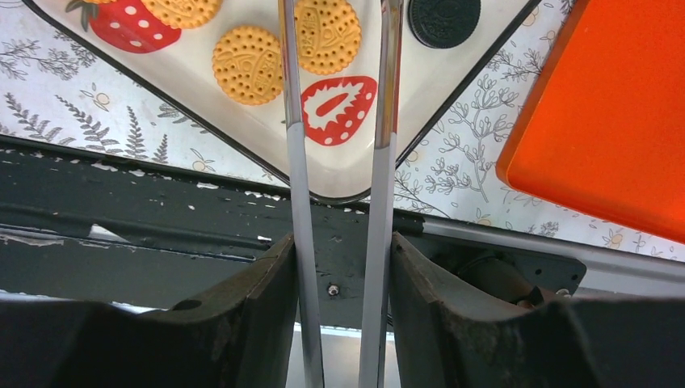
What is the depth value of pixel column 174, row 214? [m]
0.27
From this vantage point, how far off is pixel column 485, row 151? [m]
0.28
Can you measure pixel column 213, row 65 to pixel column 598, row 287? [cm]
40
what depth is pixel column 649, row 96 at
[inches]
11
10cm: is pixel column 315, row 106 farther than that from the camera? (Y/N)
Y
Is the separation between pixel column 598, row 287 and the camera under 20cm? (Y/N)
N
